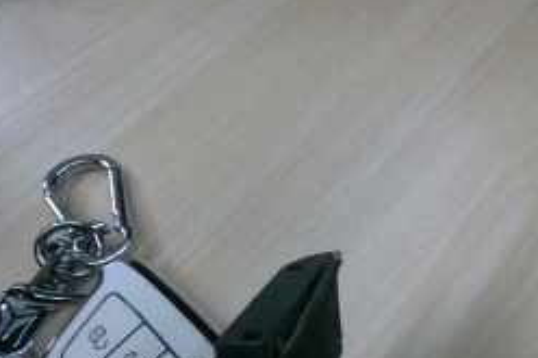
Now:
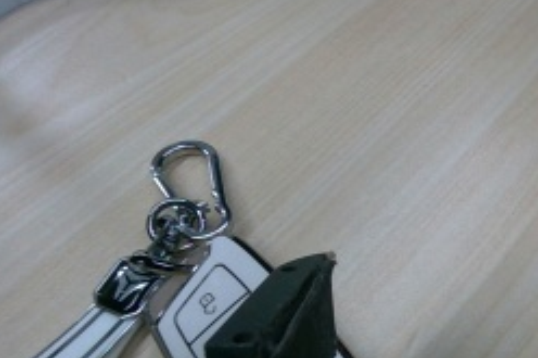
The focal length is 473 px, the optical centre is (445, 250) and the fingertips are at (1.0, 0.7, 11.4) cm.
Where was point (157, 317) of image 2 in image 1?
[42, 356]
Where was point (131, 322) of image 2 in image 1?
out of view
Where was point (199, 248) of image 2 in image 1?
[93, 275]
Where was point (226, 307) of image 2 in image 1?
[119, 340]
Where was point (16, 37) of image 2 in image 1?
out of view
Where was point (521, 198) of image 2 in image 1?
[453, 200]
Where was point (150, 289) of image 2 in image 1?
[39, 323]
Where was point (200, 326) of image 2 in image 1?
out of view
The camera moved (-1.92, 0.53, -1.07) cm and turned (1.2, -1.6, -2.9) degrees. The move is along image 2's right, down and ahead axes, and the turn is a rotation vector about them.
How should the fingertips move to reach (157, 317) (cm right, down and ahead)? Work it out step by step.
Same point in image 1: (42, 356)
Lens distortion: small
Without the rotation = (42, 356) rotated by (-1.2, 1.6, 2.9) degrees = (58, 344)
Shift in x = 58 - 157 = -99 px
Pixels from centre = 58 - 445 = -387 px
Depth = (focal length * move right - pixels from centre * move ahead) / shift = (473 * (-1.92) - (-387) * (-1.07)) / (-99) = (-908.16 - 414.09) / (-99) = -1322.25 / (-99) = 13.4 cm
Right of the camera = (x - centre x) * depth / focal length = (157 - 445) * 13.4 / 473 = -8.2 cm
Down from the camera = (y - centre y) * depth / focal length = (317 - 250) * 13.4 / 473 = 1.9 cm
Offset = (right, down, depth) - fingertips = (-8.2, 1.9, 13.4) - (1.0, 0.7, 11.4) = (-9.2, 1.2, 2.0) cm
If I closed now, would that point be between the fingertips? no
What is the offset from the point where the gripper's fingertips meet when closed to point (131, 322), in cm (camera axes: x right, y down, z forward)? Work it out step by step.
Same point in image 1: out of view, so can't triangulate
Estimated depth: about 13.5 cm
Right of the camera = (x - centre x) * depth / focal length = (131 - 445) * 13.5 / 473 = -9.0 cm
Down from the camera = (y - centre y) * depth / focal length = (322 - 250) * 13.5 / 473 = 2.1 cm
Offset = (right, down, depth) - fingertips = (-9.0, 2.1, 13.5) - (1.0, 0.7, 11.4) = (-10.0, 1.4, 2.1) cm
If I closed now, would that point be between the fingertips? no
